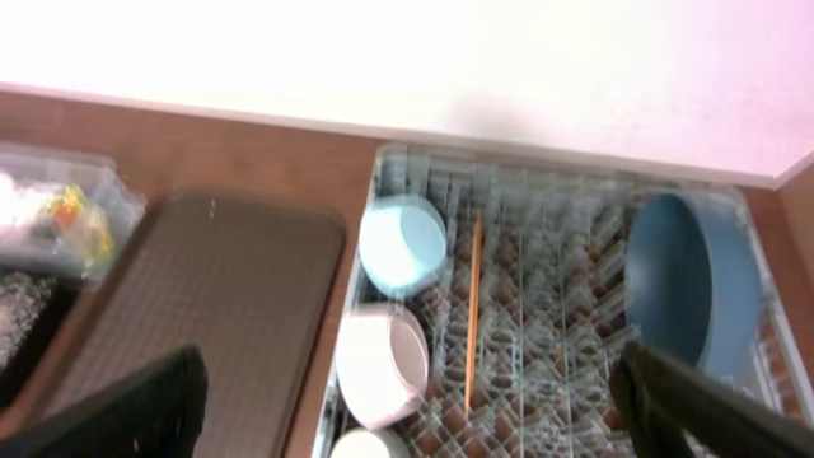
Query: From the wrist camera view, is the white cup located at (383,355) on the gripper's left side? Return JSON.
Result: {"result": true}
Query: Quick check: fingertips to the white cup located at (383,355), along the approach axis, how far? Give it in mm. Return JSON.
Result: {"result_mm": 244}
